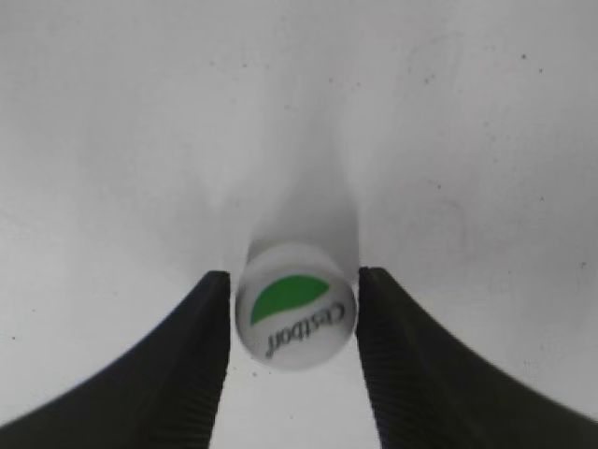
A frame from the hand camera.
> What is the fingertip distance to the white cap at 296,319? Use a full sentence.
The white cap at 296,319 is located 1.1 centimetres from the end effector's fingertips.
